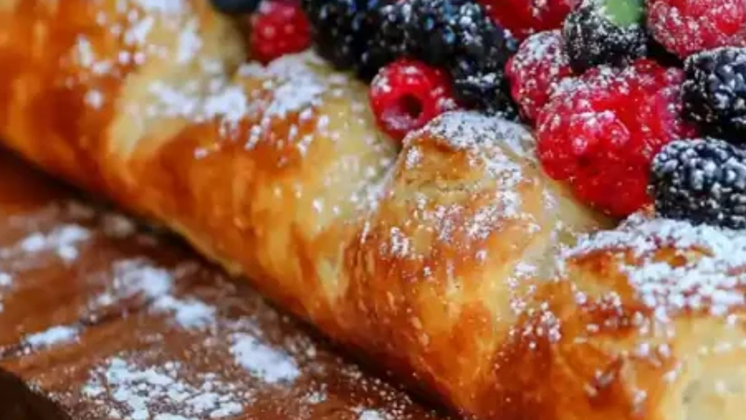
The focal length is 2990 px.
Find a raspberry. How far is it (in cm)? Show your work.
Location: (611, 133)
Endpoints: (566, 184), (667, 66)
Span in the image = sqrt((667 - 566)^2 + (184 - 66)^2) = 155 px
Actual span: about 2.5 cm
Depth = focal length * actual span / span in the image = 2990 * 2.5 / 155 = 48.2 cm
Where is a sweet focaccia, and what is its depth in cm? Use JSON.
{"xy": [657, 190], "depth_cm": 47.9}
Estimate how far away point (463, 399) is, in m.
0.489
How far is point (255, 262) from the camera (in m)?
0.526
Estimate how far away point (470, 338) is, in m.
0.487
